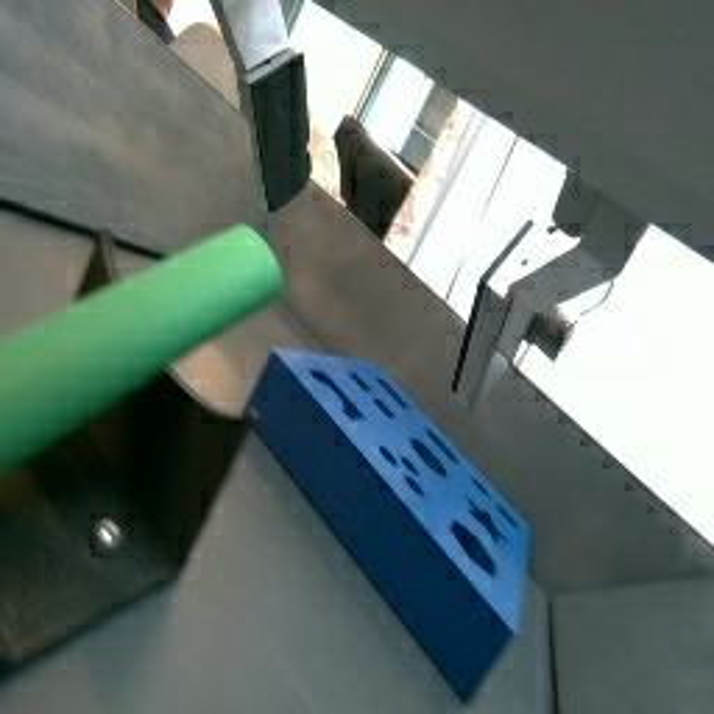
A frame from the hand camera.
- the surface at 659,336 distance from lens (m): 0.542
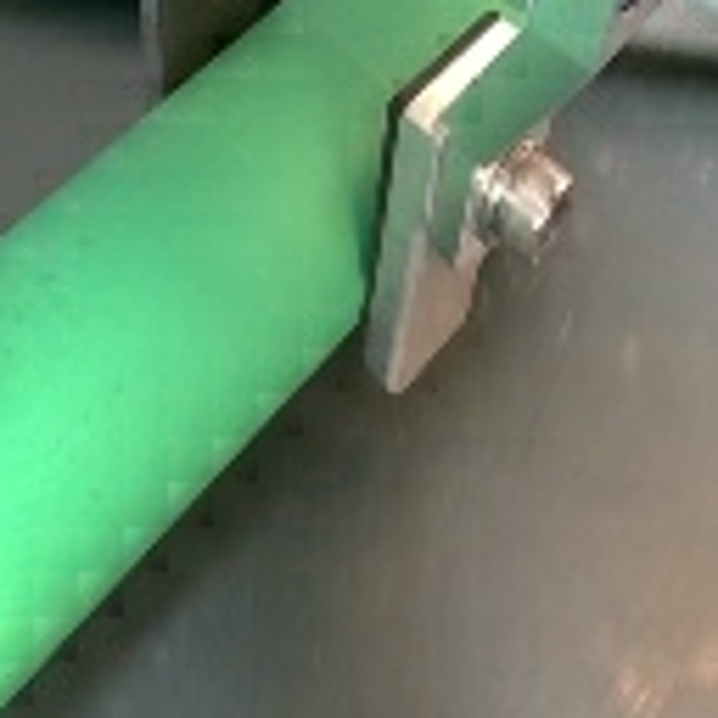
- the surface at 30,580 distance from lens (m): 0.112
